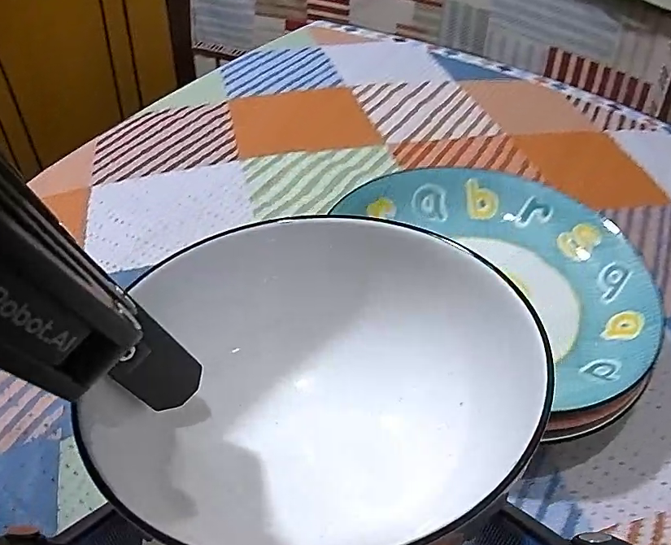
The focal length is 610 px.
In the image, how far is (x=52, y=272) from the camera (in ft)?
0.26

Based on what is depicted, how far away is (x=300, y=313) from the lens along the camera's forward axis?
0.17 metres

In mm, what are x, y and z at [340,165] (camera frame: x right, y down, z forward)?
(4, -87, 485)

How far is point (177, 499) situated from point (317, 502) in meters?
0.04

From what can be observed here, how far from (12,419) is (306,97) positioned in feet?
1.35

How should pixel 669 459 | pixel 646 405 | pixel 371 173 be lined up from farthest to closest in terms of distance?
pixel 371 173
pixel 646 405
pixel 669 459

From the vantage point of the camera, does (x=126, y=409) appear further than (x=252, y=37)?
No

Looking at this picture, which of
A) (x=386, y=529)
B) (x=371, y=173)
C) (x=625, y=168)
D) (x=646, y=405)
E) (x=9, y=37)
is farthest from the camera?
(x=9, y=37)

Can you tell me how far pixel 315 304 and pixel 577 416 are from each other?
5.94 inches

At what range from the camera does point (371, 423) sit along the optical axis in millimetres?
157

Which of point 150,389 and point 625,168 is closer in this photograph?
point 150,389

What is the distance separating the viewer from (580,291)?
349 mm

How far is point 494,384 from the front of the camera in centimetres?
14.2

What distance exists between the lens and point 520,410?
0.422ft

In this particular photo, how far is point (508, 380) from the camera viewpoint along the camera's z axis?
5.43 inches

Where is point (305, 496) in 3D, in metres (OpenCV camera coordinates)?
(-0.007, 0.055, 0.143)

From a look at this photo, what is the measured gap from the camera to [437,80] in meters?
0.64

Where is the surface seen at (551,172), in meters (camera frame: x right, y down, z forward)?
(0.187, -0.091, 0.502)

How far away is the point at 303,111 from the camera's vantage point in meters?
0.56

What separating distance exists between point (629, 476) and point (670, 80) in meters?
1.20

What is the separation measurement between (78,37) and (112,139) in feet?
0.84

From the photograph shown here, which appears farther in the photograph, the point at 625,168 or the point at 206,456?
the point at 625,168

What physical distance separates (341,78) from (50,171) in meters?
0.31
